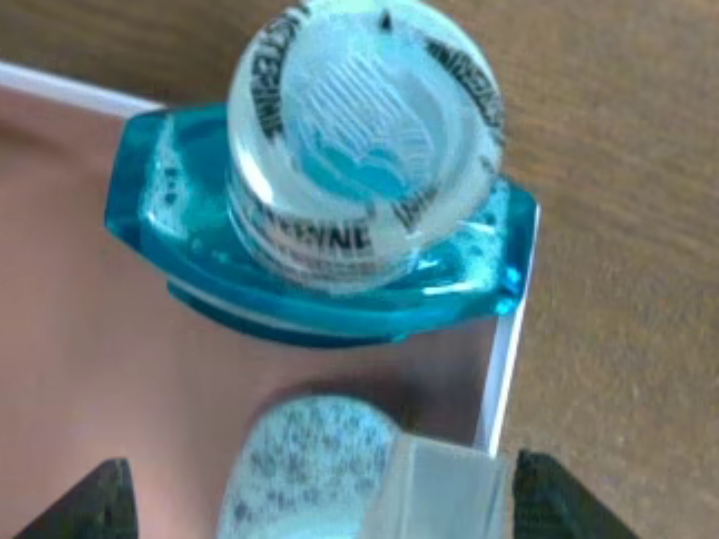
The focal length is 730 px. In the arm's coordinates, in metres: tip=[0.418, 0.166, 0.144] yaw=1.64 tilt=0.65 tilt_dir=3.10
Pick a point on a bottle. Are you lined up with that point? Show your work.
Bottle: pixel (323, 212)
Where the gripper would land, going straight down: (284, 465)
Offset right in the picture ≈ 0.000 m
Offset up in the picture ≈ 0.033 m
Picture right, in the arm's axes = (cos(yaw), sin(yaw)) = (cos(1.64), sin(1.64)) = (-0.069, 0.998)
Picture up, in the arm's axes = (-sin(yaw), cos(yaw)) = (-0.998, -0.069)
Move = offset right × picture right + offset up × picture up = 0.000 × (-0.069, 0.998) + 0.033 × (-0.998, -0.069) = (-0.033, -0.002) m
Goal = tip + move = (0.418, 0.166) + (-0.033, -0.002) = (0.385, 0.164) m
Distance to move = √((-0.033)² + (-0.002)²) = 0.033 m
Lined up (within 0.02 m)? 0.033 ≥ 0.02, so no
